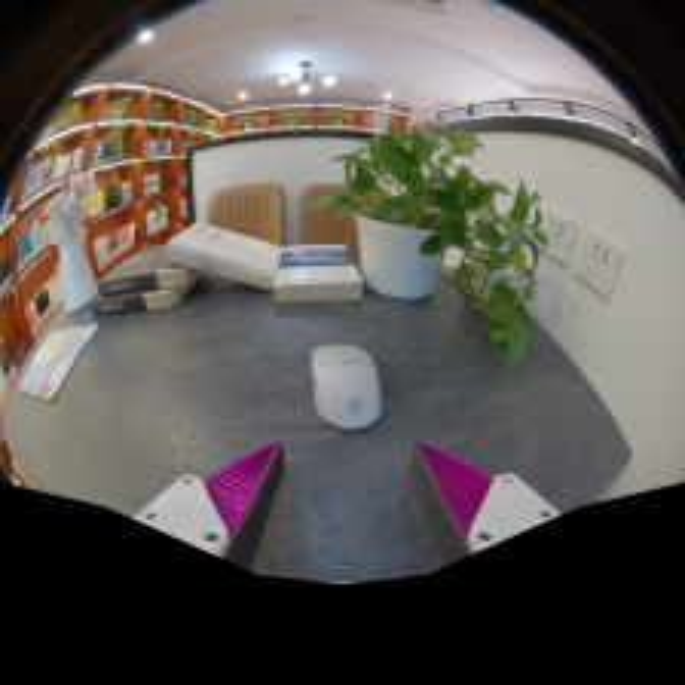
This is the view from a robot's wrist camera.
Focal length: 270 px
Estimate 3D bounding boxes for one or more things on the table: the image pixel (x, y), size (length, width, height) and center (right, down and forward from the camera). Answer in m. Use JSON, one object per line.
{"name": "white computer mouse", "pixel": [347, 377], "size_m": [0.086, 0.057, 0.039], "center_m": [0.003, 0.040, 0.251]}

